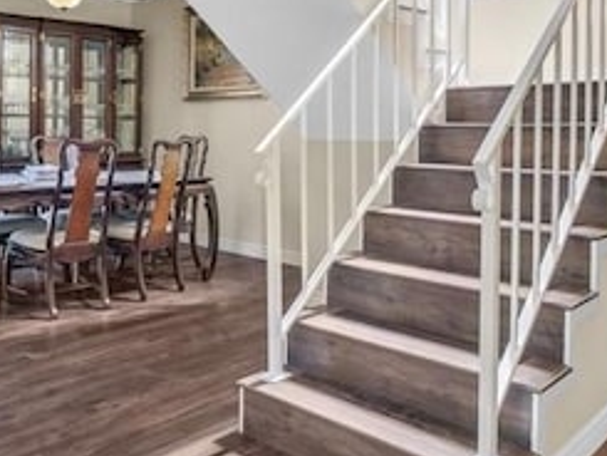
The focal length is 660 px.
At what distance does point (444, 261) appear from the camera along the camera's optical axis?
108 inches

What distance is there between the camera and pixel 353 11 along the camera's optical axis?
9.75 ft

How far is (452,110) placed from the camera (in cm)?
350

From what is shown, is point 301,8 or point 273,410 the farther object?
point 301,8

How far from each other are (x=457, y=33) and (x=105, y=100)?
141 inches

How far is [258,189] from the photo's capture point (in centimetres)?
563

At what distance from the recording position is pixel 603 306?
2.52m

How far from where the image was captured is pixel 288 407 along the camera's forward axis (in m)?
2.40

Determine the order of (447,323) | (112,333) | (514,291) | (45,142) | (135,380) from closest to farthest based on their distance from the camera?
(514,291), (447,323), (135,380), (112,333), (45,142)

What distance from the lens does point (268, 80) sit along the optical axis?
3.79m

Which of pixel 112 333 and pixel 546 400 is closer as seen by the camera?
pixel 546 400

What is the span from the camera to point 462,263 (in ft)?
8.88

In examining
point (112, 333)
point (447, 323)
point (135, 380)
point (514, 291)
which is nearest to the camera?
point (514, 291)

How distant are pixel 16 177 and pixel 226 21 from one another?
6.49 ft

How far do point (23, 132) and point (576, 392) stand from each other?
4.67m

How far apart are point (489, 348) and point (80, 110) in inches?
188

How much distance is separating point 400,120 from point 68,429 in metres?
2.17

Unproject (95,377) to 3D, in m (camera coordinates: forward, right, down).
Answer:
(2.99, -0.94, 0.65)

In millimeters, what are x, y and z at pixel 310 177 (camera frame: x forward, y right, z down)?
(4405, 23, -355)

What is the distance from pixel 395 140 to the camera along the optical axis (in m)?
3.55

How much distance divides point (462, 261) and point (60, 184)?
2234 mm

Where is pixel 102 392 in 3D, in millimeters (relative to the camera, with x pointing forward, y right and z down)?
(2844, -860, 674)
